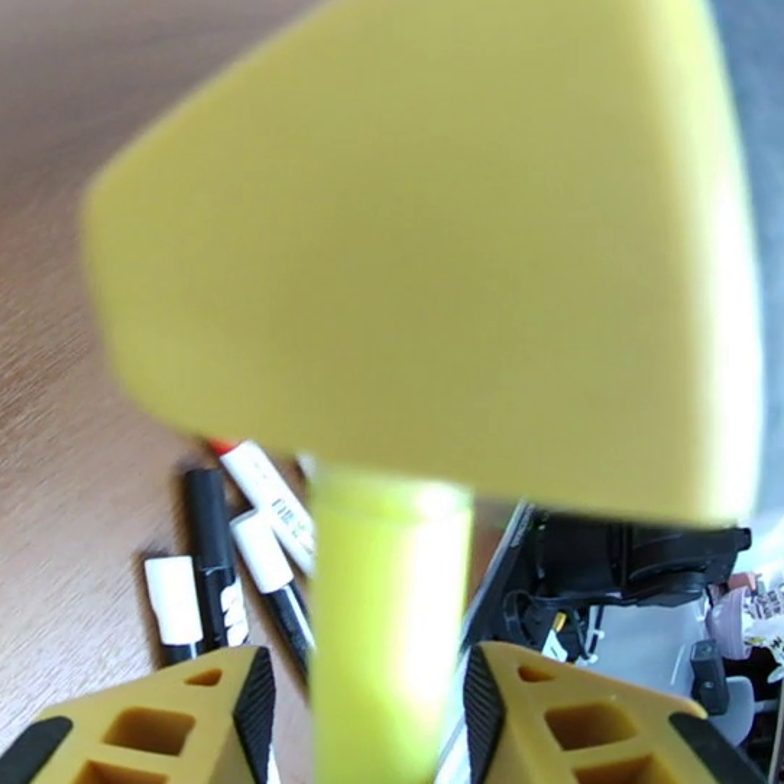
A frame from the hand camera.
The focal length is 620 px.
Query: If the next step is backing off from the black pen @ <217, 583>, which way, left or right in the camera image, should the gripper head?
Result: right
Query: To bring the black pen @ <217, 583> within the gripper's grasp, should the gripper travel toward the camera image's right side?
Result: no
